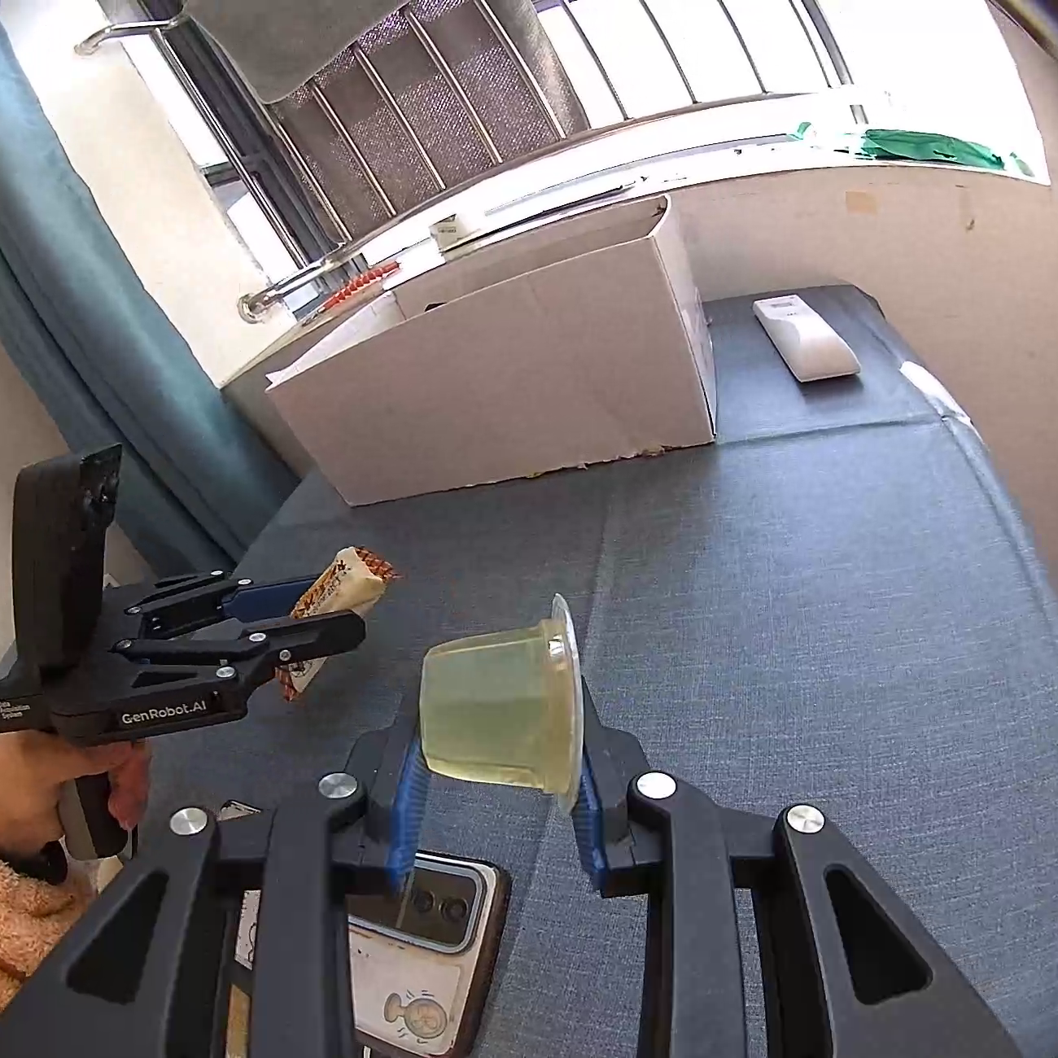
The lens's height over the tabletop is 16.4 cm.
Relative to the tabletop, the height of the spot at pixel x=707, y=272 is 2.7 cm.
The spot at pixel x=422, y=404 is 6.8 cm above the tabletop.
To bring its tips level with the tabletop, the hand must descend 6.1 cm.
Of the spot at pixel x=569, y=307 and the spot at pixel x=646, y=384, the spot at pixel x=569, y=307 is higher.
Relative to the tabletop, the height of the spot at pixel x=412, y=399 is 7.3 cm.
